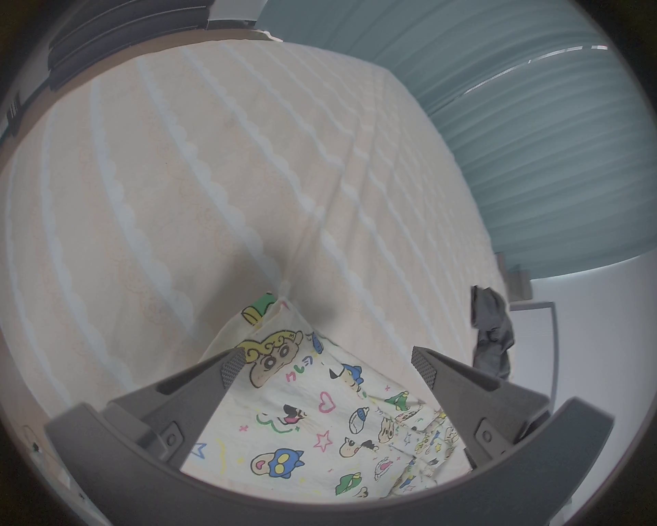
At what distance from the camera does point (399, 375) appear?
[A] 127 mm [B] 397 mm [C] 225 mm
C

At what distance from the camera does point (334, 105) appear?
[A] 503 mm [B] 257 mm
B

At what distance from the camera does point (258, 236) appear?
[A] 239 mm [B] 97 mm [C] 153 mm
C

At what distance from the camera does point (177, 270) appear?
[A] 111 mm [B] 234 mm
A

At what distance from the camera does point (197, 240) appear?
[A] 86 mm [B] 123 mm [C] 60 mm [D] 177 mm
B

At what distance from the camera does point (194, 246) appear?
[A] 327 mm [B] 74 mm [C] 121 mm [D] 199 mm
C

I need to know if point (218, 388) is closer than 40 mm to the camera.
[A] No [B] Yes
A

